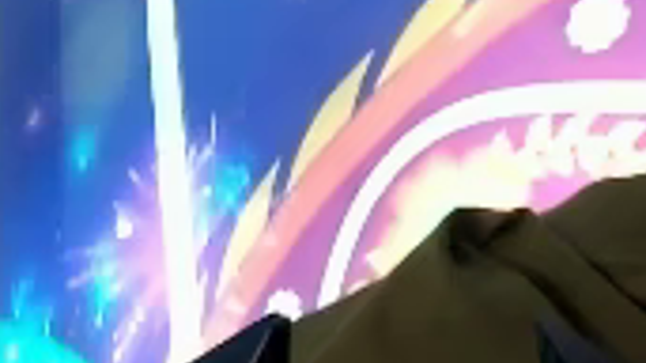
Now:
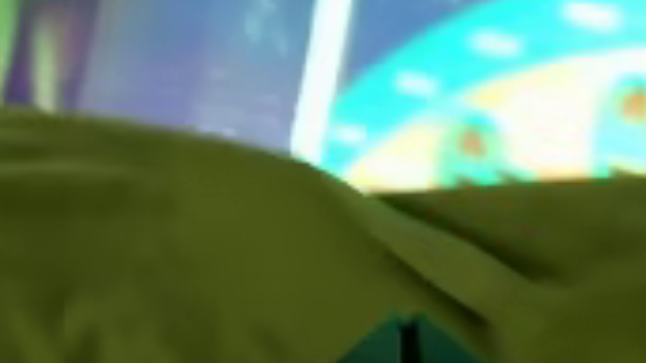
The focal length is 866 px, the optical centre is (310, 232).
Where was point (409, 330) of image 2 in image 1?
on the gripper
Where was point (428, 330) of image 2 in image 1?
on the gripper
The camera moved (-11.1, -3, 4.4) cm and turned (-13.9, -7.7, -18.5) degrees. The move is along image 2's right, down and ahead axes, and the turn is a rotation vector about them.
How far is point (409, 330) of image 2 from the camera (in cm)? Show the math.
Same point in image 1: it moves with the camera, so can't triangulate
Depth ≈ 15.6 cm
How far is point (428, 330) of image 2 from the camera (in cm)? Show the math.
Same point in image 1: it moves with the camera, so can't triangulate
Depth ≈ 15.6 cm
